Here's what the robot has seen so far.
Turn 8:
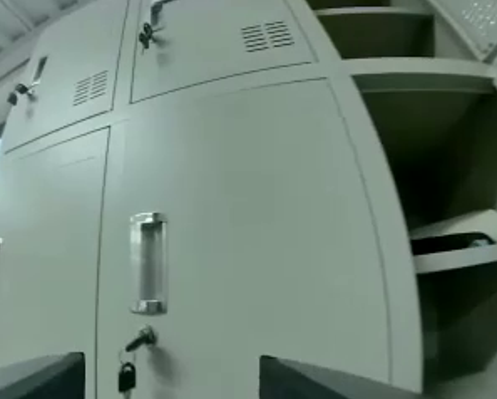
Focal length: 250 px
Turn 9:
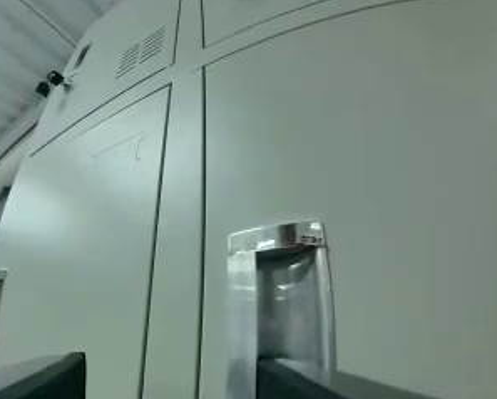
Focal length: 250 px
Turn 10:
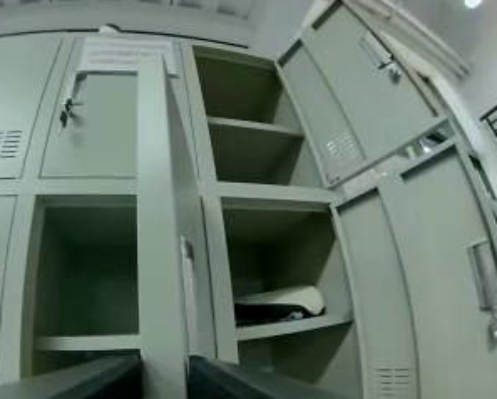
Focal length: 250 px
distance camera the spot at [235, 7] 1522 mm
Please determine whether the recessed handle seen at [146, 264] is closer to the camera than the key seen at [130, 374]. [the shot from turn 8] no
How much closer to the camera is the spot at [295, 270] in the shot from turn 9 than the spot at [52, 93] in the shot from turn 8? 269 mm
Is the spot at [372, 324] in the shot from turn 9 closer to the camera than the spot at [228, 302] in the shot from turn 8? yes
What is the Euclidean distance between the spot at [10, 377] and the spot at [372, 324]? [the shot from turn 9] 119 mm
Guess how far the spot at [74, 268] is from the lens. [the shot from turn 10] 536 mm
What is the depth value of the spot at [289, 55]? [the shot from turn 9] 169 mm
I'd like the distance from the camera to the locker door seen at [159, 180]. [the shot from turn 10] 120 mm
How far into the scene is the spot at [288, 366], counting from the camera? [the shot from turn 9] 80 mm
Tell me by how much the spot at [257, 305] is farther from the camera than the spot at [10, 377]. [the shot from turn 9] 64 mm
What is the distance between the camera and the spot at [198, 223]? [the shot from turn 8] 255 mm
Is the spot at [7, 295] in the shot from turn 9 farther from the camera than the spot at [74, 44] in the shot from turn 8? no
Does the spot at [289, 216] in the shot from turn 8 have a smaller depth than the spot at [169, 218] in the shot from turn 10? no
